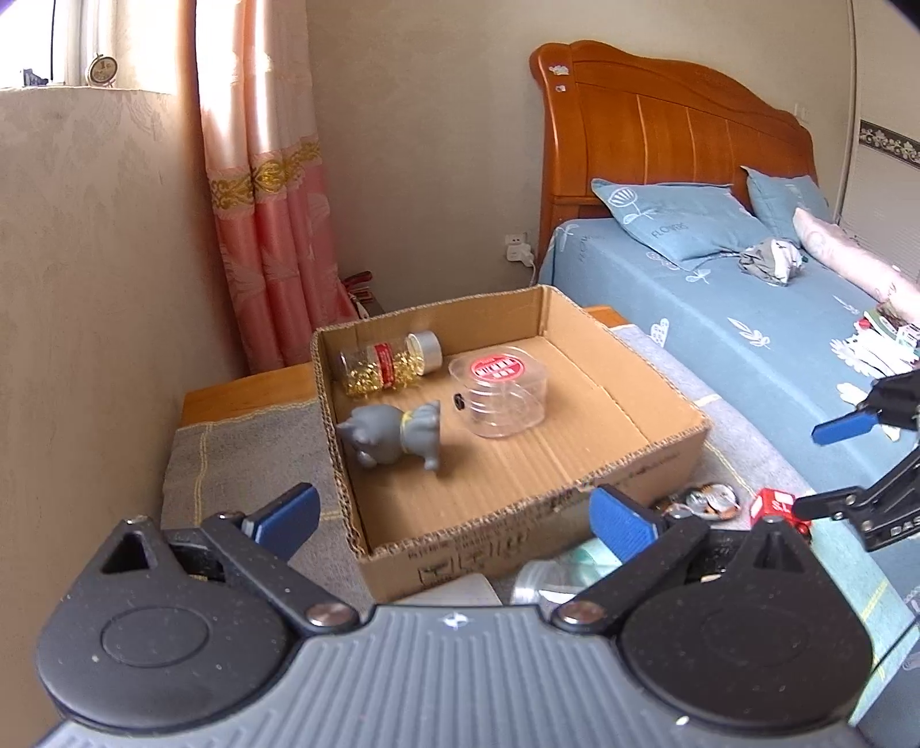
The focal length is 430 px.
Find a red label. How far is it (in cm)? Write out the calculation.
Location: (499, 367)
Opposite edges: (470, 370), (524, 366)
Size in pixels = sqrt((524 - 470)^2 + (370 - 366)^2) = 54 px
Real size ≈ 4.5 cm
Depth = focal length * real size / size in pixels = 430 * 4.5 / 54 = 35.8 cm
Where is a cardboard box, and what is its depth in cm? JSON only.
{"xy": [474, 531], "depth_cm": 21.5}
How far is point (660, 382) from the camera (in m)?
0.312
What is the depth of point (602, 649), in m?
0.050
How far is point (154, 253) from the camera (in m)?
0.389
